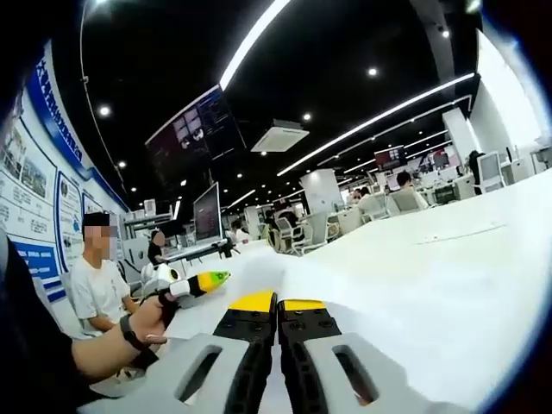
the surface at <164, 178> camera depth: 0.90 meters
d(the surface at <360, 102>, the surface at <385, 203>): 2.16 meters
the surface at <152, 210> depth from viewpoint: 4.03 meters
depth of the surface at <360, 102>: 3.01 meters
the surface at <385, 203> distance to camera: 3.17 meters
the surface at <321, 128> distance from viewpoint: 3.90 meters
